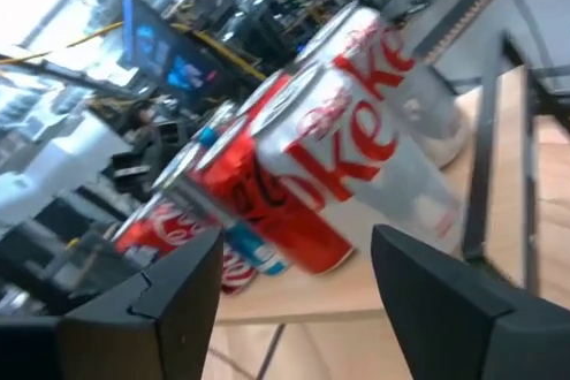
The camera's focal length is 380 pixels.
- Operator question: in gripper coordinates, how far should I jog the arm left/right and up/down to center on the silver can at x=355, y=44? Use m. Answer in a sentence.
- The in-plane displacement from the gripper axis to the silver can at x=355, y=44 amounts to 0.043 m right and 0.050 m up.
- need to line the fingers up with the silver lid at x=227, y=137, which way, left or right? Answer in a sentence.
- In the photo, the silver lid at x=227, y=137 is found to the left of the gripper.
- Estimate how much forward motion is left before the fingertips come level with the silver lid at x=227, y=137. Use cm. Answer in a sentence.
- Looking down the gripper's axis, the fingertips are behind the silver lid at x=227, y=137 by 16.0 cm.
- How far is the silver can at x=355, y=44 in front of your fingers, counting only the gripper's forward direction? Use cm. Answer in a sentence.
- To be level with the silver can at x=355, y=44, the gripper must still advance 14.9 cm.
